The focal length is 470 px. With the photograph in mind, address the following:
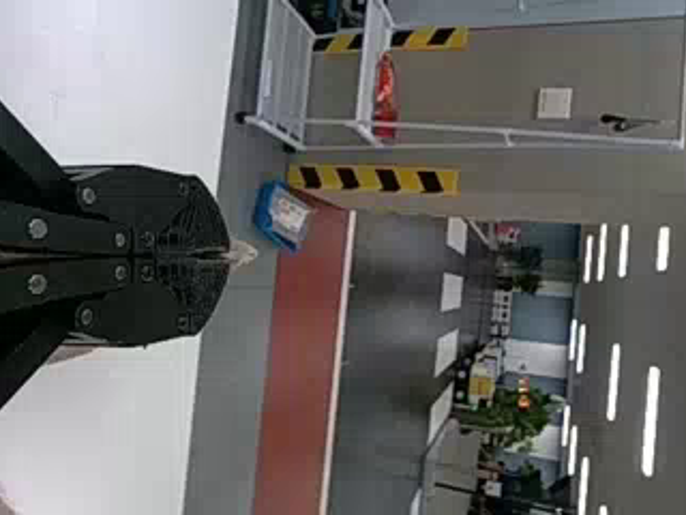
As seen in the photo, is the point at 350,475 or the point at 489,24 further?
the point at 350,475

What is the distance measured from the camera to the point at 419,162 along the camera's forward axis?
196.9 cm

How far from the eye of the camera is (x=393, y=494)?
4.658 m

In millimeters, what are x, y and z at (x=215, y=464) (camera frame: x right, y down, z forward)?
(-516, 848, 1949)

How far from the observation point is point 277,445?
2407 mm

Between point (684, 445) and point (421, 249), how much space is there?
124.29 inches

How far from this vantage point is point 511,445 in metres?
7.930

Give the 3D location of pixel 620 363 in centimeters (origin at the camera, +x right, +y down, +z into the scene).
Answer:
(445.1, 170.4, 704.1)

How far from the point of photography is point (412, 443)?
534.3 cm

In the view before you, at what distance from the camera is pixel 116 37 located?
0.376 metres

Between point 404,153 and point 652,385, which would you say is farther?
point 652,385

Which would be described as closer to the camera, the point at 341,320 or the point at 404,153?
the point at 404,153

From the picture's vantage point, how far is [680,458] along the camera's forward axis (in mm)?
4175

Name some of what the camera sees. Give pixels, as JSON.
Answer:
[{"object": "towel", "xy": [243, 252]}]

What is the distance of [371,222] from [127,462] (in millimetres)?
3129

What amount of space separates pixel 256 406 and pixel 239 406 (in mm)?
135

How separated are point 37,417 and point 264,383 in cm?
196.2

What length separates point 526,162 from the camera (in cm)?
179.9
